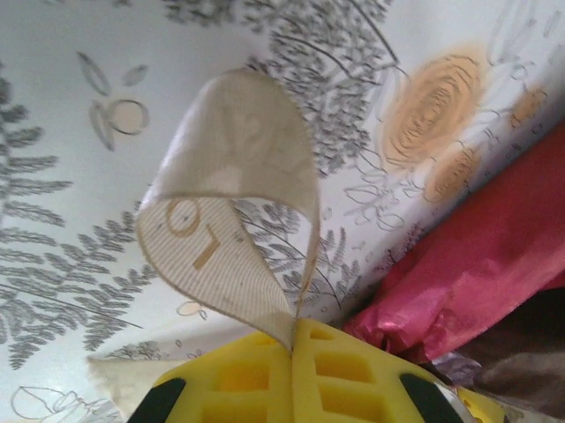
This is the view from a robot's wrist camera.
Looking through the camera, the point at (312,144) is about 10 centimeters away.
The camera is separated from the point at (476,382) by 14 centimeters.
The distance between the lens and the point at (72,284) is 9 centimeters.
The distance from the camera to the point at (79,309) comes out to 10 centimeters.
Between the point at (352,299) and the point at (25,248), the one that comes first in depth is the point at (25,248).
